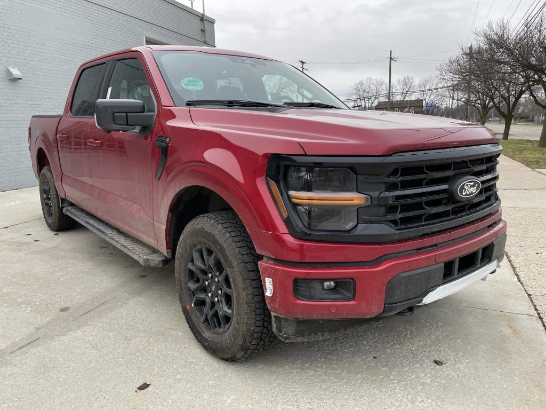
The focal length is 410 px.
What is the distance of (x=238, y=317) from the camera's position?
84.6 inches

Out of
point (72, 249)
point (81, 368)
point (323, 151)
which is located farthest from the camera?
point (72, 249)

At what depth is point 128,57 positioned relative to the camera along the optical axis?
3350 millimetres

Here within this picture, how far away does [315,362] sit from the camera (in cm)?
241

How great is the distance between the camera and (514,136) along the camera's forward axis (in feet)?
108

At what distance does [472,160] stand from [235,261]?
1.37 m

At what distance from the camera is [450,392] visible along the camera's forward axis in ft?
6.95

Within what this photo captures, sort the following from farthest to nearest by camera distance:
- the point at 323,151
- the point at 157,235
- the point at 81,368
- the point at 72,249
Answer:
the point at 72,249
the point at 157,235
the point at 81,368
the point at 323,151

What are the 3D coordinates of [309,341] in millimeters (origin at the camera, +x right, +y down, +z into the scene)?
(234, 876, 2654)

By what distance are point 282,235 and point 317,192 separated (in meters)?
0.25

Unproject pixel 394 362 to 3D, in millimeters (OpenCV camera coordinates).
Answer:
(702, 909, 2400)

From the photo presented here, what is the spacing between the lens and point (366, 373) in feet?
7.53

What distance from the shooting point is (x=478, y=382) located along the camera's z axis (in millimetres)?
2191

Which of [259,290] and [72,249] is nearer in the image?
[259,290]

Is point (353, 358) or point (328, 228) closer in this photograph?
point (328, 228)

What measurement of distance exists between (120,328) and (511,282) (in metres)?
3.13

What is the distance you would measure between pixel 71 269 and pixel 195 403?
96.1 inches

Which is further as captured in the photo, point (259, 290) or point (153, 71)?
point (153, 71)

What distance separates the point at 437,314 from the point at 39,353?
2.63 meters

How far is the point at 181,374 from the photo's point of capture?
229 centimetres

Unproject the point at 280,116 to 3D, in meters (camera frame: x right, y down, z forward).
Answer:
(0.04, -0.46, 2.14)

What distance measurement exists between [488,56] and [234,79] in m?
22.3

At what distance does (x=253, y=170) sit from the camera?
6.48 feet
